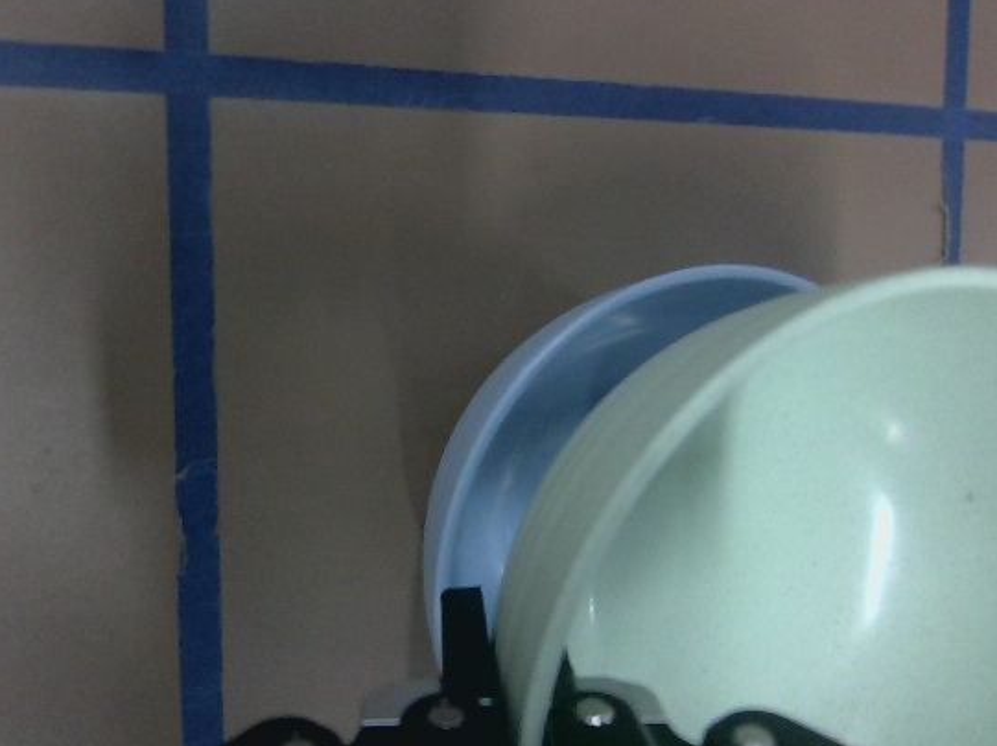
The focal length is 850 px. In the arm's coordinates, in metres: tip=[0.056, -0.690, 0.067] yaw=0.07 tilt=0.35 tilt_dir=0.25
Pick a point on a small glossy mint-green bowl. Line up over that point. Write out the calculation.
Small glossy mint-green bowl: pixel (769, 527)
Where the gripper would land: (392, 544)
Gap right in the image ≈ 0.055 m
Gap up in the image ≈ 0.017 m
Image right, in the arm's axes = (cos(yaw), sin(yaw)) = (cos(0.07), sin(0.07)) = (0.998, 0.070)
Image up, in the arm's axes = (-sin(yaw), cos(yaw)) = (-0.070, 0.998)
Move = gap right * image right + gap up * image up = 0.055 * (0.998, 0.070) + 0.017 * (-0.070, 0.998) = (0.054, 0.021) m
New position = tip + move = (0.056, -0.690) + (0.054, 0.021) = (0.110, -0.669) m
Distance to move = sqrt(0.054^2 + 0.021^2) = 0.058 m
Lined up to begin with (within 0.02 m)? 0.058 >= 0.02, so no
